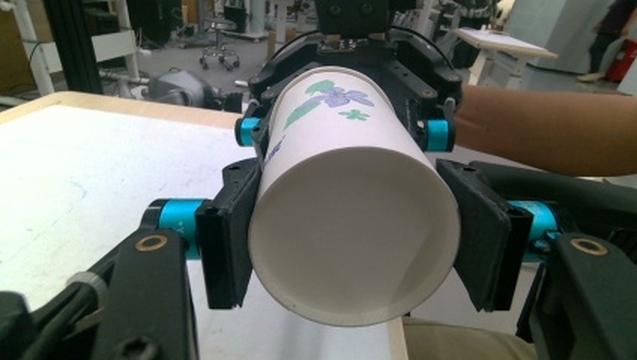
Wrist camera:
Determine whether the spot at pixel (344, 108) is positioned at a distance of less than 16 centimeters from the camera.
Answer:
yes
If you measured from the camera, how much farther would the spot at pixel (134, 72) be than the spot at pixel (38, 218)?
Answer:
212.0 centimeters
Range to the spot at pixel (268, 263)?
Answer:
8.1 centimeters
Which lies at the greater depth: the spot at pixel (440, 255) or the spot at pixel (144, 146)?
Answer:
the spot at pixel (144, 146)
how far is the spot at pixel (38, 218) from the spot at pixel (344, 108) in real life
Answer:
34.2 centimeters
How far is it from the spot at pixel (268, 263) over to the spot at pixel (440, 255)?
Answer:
4.3 centimeters
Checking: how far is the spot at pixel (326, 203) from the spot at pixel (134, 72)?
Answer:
283.6 centimeters
